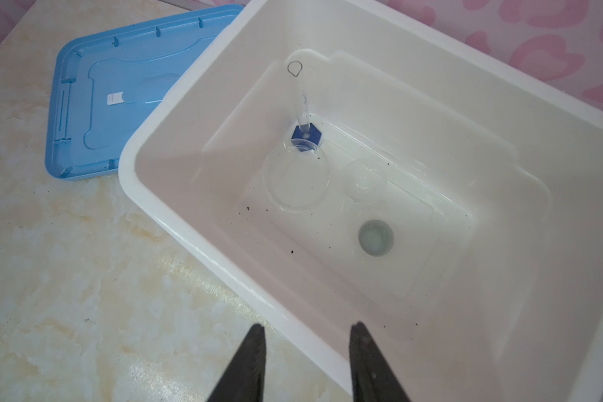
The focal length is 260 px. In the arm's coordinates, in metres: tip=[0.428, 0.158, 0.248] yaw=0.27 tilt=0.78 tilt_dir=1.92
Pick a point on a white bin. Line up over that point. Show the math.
White bin: at (530, 186)
Where the gripper would land: (312, 311)
Offset right in the image ~ 0.204 m
Offset up in the image ~ 0.096 m
Image right, in the arm's axes = (cos(yaw), sin(yaw)) = (cos(0.27), sin(0.27)) = (0.964, 0.267)
Image up, in the arm's axes = (-sin(yaw), cos(yaw)) = (-0.267, 0.964)
Move = offset right * image right + offset up * image up = 0.204 * (0.964, 0.267) + 0.096 * (-0.267, 0.964) = (0.171, 0.147) m
New position = tip + move = (0.428, 0.158) + (0.171, 0.147) = (0.599, 0.305) m
Distance to move = sqrt(0.171**2 + 0.147**2) = 0.225 m
Lined up to begin with (within 0.02 m)? 0.225 >= 0.02, so no
